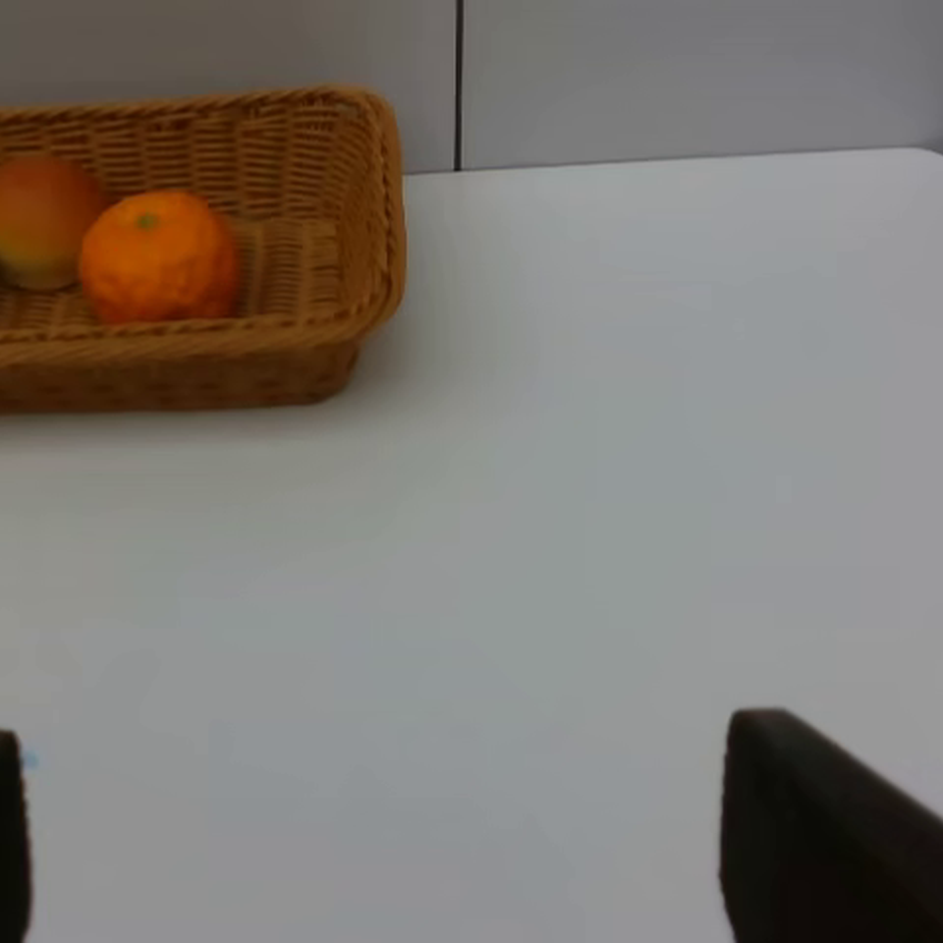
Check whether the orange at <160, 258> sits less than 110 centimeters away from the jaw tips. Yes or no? yes
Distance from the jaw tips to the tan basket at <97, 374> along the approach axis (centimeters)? around 40.3 centimeters
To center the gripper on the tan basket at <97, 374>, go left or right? left
